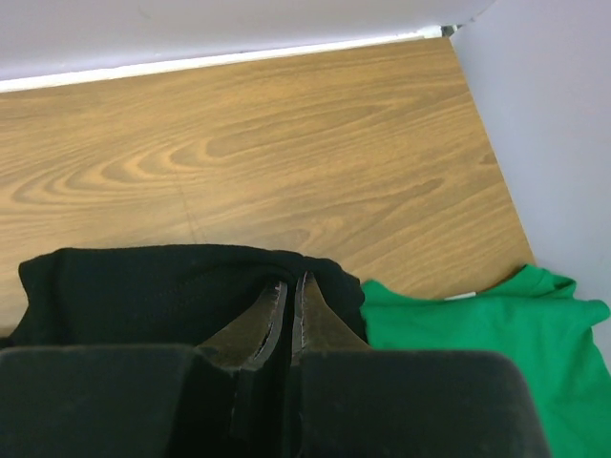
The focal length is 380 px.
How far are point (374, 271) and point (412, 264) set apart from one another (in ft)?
0.12

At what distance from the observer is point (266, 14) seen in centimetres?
25.4

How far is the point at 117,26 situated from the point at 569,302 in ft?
1.26

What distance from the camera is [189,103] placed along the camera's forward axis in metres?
0.26

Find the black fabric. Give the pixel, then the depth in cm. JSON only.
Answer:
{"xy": [135, 287], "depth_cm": 21.5}

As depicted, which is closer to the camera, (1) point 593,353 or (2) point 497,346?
(2) point 497,346

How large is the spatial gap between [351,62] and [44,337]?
0.29 meters

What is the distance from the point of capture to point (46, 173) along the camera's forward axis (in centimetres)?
21.6

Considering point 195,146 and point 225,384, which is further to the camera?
point 195,146

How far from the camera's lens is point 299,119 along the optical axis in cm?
28.4

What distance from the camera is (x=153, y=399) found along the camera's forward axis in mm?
31

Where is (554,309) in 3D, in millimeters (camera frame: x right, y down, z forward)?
(199, 63, 301)

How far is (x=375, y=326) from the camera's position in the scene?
252 mm

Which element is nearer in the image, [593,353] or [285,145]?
[285,145]

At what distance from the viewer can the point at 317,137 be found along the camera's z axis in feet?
0.94

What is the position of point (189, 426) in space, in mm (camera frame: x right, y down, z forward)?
(-11, 19, 36)

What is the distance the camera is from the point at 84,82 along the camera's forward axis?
0.23m

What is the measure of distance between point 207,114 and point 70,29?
0.09 meters
